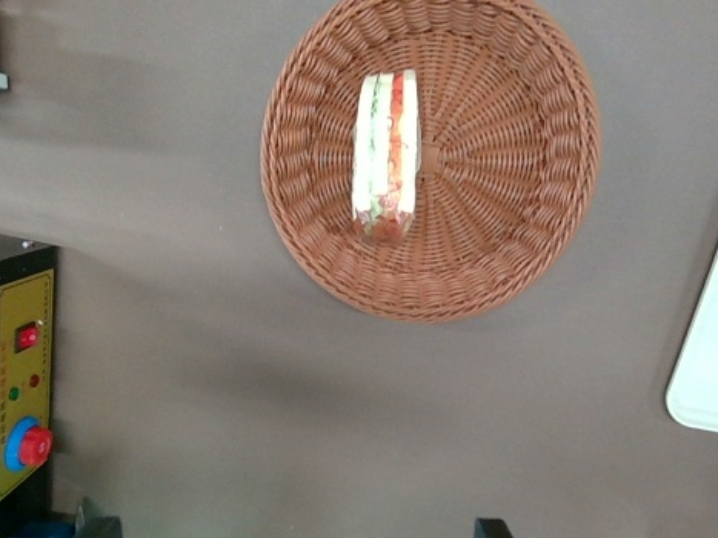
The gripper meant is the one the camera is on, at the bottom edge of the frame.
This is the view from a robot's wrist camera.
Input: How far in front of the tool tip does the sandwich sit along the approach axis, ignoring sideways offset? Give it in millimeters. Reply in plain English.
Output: The axial distance from the jaws to the sandwich is 337 millimetres.
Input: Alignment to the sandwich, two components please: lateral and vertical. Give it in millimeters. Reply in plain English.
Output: The horizontal and vertical correction to target the sandwich is 47 millimetres to the right and 144 millimetres up.
